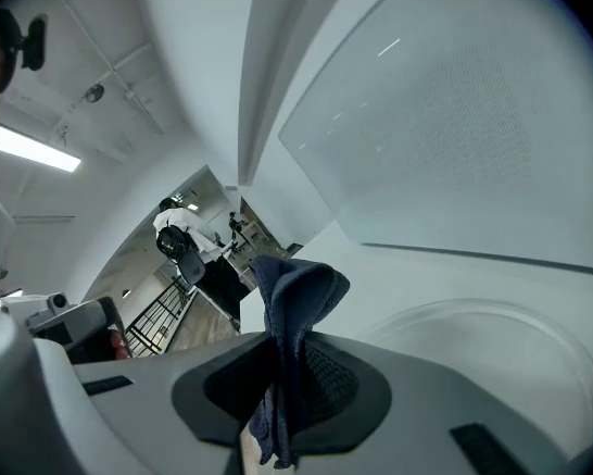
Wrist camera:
Depth difference? the point at 392,315 vs. the point at 268,336.
7.8 cm
Pick the nearer of the point at 424,252 and the point at 303,225.
the point at 424,252
How far does the camera sit from the point at 358,125?
15.1 cm
Is the point at 250,161 out past 500 cm from the camera?
no
What's the depth of the point at 391,191 in this frame?
17.9 cm
